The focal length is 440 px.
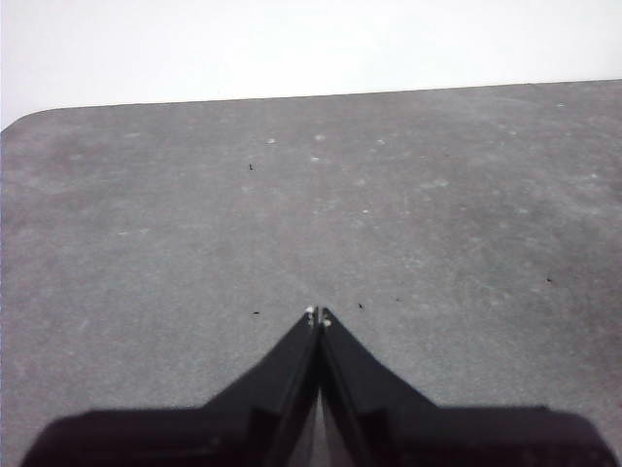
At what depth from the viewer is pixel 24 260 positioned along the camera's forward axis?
0.360 meters

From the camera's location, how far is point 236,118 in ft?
2.156

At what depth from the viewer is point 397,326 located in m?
0.294

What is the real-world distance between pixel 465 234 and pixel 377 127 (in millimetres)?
277

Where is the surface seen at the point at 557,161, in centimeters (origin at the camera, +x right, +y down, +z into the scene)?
(27.8, -8.4, 51.5)

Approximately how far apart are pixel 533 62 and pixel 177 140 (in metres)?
0.624

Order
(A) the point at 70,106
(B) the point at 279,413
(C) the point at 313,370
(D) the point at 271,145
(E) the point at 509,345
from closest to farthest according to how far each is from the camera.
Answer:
(B) the point at 279,413
(C) the point at 313,370
(E) the point at 509,345
(D) the point at 271,145
(A) the point at 70,106

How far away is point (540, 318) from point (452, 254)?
0.085 metres

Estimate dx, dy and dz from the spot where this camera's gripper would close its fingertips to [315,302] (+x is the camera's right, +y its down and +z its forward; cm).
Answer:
(-0.2, 2.2, 18.2)

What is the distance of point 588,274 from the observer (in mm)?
338

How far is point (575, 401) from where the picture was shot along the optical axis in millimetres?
245

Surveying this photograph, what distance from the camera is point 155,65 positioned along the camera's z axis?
690 mm

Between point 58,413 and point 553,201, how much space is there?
439 millimetres

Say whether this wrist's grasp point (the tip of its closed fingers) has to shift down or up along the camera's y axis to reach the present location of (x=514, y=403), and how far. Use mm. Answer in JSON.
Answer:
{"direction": "down", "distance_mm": 66}

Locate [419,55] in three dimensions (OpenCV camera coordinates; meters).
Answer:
(0.170, -0.300, 0.746)

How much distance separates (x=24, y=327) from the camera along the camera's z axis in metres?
0.296

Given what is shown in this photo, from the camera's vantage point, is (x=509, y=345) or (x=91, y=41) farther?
(x=91, y=41)

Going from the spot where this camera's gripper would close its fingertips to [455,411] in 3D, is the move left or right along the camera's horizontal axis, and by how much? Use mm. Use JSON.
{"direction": "right", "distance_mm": 18}

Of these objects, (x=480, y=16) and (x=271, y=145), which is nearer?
(x=271, y=145)

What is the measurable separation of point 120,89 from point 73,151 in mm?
196

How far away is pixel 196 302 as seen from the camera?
12.45 inches

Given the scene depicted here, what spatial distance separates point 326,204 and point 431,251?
11.9cm

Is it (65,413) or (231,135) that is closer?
(65,413)

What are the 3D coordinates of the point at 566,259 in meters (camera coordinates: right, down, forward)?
(0.198, 0.020, 0.354)

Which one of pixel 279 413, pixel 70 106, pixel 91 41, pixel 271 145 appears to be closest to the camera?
pixel 279 413

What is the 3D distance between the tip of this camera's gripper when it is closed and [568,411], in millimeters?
186

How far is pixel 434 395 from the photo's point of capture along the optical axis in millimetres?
249
